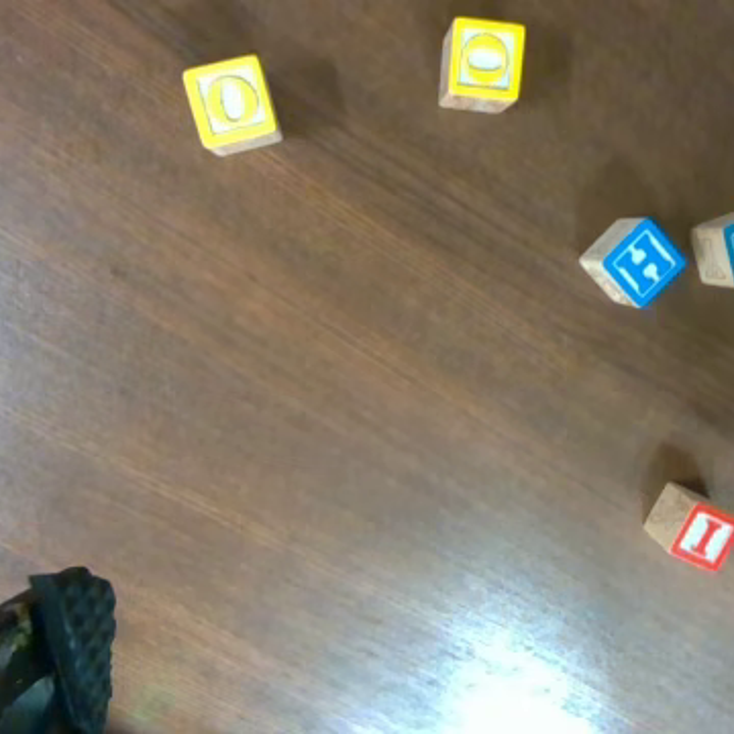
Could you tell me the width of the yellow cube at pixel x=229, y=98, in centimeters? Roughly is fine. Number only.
3
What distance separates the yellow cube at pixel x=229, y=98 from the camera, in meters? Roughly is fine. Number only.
0.26
